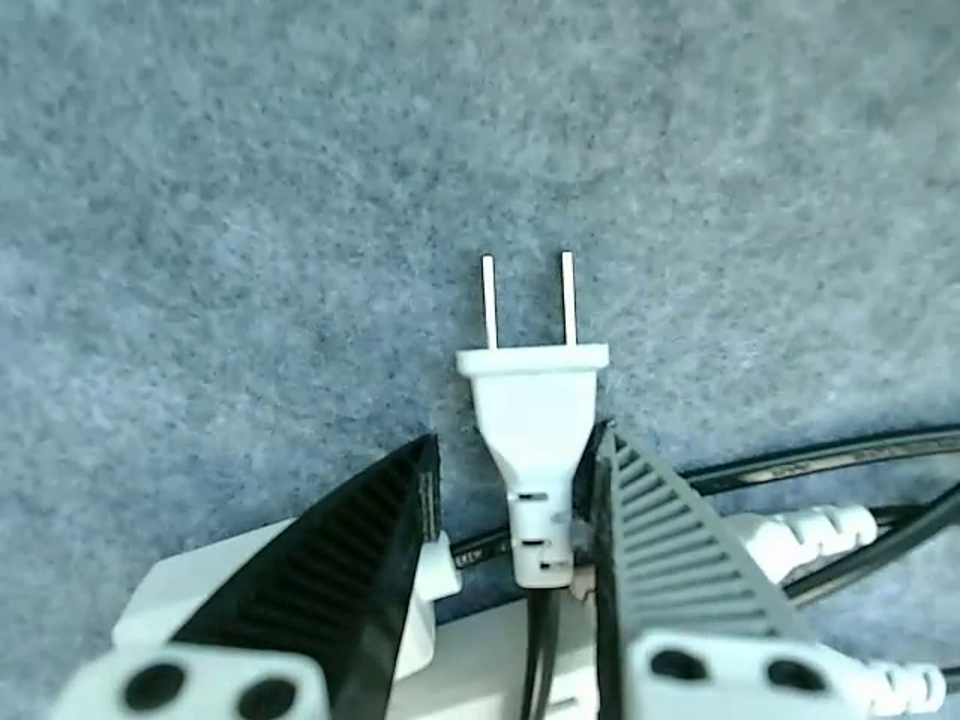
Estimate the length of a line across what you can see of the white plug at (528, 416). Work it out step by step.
Actual size ≈ 1.9 cm
Endpoints: (474, 407), (591, 427)
Size in pixels = sqrt((591 - 474)^2 + (427 - 407)^2) = 119 px
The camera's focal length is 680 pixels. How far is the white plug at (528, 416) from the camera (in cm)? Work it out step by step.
Depth = focal length * actual size / size in pixels = 680 * 1.9 / 119 = 10.9 cm
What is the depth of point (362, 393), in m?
0.122
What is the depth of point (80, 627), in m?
0.141
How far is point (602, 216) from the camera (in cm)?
11.1
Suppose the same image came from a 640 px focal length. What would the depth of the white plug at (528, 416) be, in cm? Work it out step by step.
Depth = focal length * actual size / size in pixels = 640 * 1.9 / 119 = 10.2 cm
